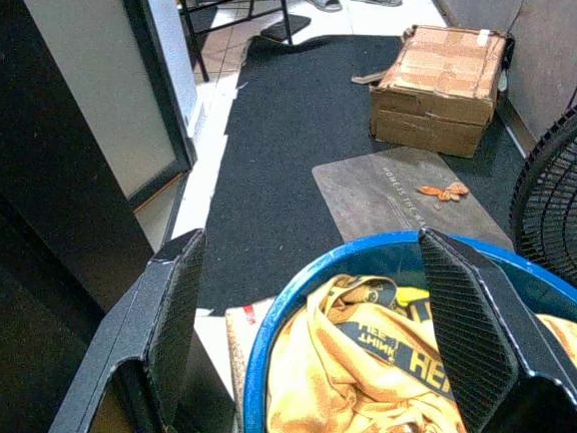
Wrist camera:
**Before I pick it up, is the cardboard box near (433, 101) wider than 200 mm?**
Yes

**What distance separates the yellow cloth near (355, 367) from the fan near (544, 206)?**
302 mm

